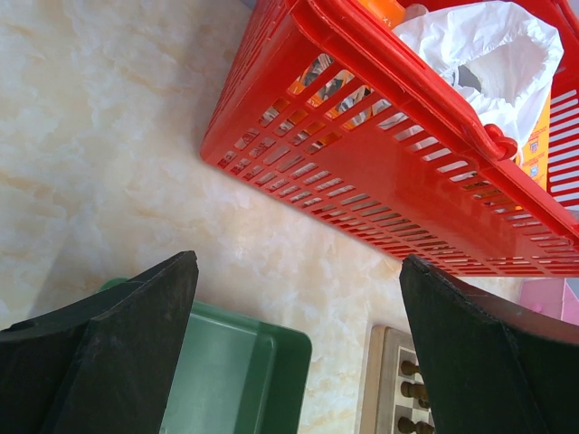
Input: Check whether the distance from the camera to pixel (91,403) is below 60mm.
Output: no
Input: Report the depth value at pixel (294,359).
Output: 325mm
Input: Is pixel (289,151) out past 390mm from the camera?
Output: no
